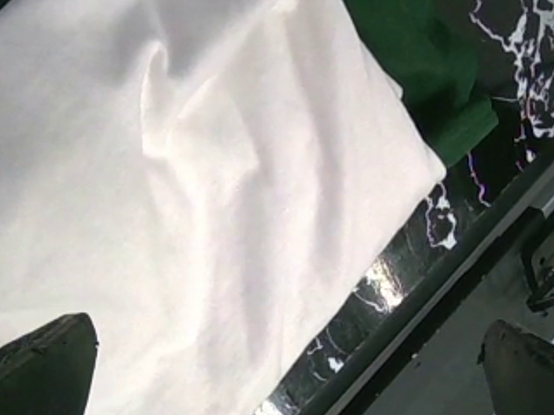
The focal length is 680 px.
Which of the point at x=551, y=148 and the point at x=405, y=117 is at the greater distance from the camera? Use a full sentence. Looking at the point at x=551, y=148 and the point at x=405, y=117, the one further back is the point at x=551, y=148.
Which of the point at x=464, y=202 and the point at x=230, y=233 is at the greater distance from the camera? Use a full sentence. Looking at the point at x=464, y=202 and the point at x=230, y=233, the one further back is the point at x=464, y=202.
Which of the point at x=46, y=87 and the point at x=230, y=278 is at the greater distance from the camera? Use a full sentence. Looking at the point at x=46, y=87 and the point at x=230, y=278, the one further back is the point at x=230, y=278.
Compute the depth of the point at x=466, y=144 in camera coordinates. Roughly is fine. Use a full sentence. The point at x=466, y=144 appears at a camera distance of 0.33 m.
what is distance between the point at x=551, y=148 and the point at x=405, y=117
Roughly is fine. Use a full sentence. The point at x=405, y=117 lies at a distance from the point at x=551, y=148 of about 0.20 m.
